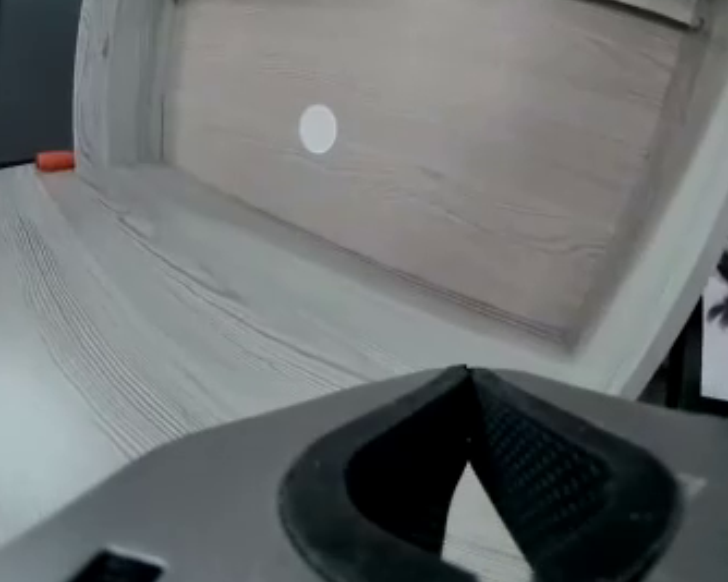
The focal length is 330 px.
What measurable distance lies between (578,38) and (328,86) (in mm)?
229

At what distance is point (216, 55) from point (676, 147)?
0.48 metres

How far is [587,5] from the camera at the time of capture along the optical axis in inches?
5.49

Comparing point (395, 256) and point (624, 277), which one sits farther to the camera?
point (395, 256)

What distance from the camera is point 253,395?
0.20 meters

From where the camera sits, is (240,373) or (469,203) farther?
(469,203)

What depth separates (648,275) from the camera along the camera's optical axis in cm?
14.1

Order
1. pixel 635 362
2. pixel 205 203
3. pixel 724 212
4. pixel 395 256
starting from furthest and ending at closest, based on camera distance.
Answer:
pixel 205 203 > pixel 395 256 > pixel 635 362 > pixel 724 212

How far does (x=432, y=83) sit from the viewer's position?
0.757 feet

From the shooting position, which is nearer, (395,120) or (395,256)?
(395,120)

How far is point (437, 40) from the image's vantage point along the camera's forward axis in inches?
8.34

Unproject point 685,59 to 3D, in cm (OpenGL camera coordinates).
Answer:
(20.9, 14.8, -11.4)

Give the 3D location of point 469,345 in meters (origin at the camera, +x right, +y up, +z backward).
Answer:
(0.078, -0.044, -0.248)

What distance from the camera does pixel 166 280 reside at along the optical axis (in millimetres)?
264

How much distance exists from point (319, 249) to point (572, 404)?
29.1cm

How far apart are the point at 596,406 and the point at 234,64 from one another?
1.460ft

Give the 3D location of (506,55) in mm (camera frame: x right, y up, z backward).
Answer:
(100, 177, -190)

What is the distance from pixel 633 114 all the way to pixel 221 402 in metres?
0.33

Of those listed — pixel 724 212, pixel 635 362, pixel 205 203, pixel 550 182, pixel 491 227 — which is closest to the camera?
pixel 724 212

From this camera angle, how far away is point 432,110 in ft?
0.79

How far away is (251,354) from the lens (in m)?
0.22

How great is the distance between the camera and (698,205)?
0.10 meters

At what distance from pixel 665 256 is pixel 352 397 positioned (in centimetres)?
16.3
